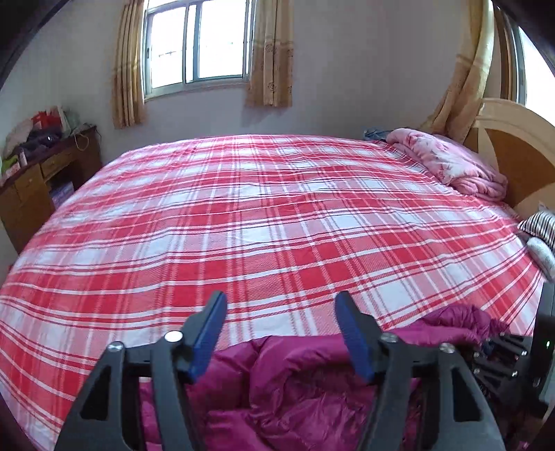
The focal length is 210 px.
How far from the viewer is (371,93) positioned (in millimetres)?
1471

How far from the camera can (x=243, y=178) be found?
517 millimetres

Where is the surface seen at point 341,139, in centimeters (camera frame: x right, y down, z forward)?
(32.0, -50.4, 97.7)

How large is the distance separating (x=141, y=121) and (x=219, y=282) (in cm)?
190.7

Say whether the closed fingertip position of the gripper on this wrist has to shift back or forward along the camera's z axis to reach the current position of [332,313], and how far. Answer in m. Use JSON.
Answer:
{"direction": "forward", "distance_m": 0.100}

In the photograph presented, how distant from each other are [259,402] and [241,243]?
0.225 m

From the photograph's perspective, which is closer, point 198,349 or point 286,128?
point 198,349

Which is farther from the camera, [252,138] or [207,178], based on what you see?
[252,138]

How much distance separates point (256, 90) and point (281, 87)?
19.6cm

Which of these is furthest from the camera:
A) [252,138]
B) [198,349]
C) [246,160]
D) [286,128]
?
[286,128]

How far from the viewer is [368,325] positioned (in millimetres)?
84

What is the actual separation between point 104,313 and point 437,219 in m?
0.661

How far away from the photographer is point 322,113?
5.249ft

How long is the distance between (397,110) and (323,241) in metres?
2.038

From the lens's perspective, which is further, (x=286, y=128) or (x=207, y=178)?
(x=286, y=128)

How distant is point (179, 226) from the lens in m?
0.348

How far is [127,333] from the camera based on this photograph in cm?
18.6

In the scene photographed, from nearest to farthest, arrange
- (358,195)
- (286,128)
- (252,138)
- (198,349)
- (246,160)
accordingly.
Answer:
1. (198,349)
2. (358,195)
3. (246,160)
4. (252,138)
5. (286,128)

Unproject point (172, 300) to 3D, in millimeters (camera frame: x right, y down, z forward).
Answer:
(-129, 76, 229)

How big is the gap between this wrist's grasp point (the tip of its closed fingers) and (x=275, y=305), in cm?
11.5

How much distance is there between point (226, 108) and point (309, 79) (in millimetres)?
737

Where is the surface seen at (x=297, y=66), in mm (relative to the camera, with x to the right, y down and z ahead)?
(152, -1398, 1327)

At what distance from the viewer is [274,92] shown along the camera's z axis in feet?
4.562

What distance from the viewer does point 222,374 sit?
0.494ft

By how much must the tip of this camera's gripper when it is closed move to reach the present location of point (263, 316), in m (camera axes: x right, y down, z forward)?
(-0.017, 0.053, 0.095)

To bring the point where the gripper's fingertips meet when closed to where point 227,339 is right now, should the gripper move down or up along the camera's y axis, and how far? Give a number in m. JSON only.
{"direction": "down", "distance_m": 0.071}

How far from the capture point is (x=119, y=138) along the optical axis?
4.738ft
